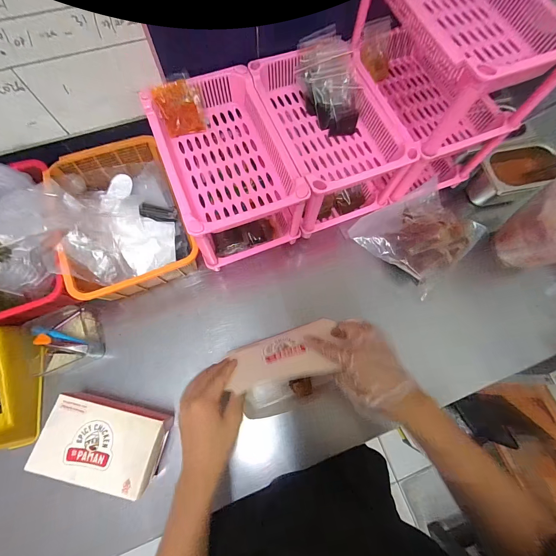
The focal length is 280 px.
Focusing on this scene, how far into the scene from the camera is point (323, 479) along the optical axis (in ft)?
1.381

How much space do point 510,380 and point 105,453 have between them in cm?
82.6

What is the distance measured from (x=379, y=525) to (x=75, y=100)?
2.655ft

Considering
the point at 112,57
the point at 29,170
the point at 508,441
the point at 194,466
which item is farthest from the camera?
the point at 508,441

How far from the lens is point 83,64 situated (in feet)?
1.549

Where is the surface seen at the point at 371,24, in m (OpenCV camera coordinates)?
(0.180, -0.487, 0.544)

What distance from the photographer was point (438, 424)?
1.129 ft

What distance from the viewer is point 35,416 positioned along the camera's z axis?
491 millimetres

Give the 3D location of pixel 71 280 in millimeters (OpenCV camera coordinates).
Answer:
(-342, 5, 470)

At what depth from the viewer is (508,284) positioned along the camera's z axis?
0.657 metres

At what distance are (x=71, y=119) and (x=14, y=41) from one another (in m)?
0.132

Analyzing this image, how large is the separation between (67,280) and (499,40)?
78.0 cm

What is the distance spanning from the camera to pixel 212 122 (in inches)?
21.51

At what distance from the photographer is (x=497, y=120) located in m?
0.516

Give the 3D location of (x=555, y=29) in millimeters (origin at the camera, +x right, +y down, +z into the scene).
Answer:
(393, -352, 402)

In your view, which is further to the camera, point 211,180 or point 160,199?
point 160,199

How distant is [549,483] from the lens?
84.6cm

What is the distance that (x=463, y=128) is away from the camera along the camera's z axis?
0.562 m

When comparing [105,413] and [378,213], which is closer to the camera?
[105,413]

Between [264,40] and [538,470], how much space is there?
1.365m

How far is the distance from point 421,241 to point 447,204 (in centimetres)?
20.0

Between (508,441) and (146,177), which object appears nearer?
(146,177)

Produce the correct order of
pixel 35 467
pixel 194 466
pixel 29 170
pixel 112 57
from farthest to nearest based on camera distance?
pixel 29 170
pixel 112 57
pixel 35 467
pixel 194 466
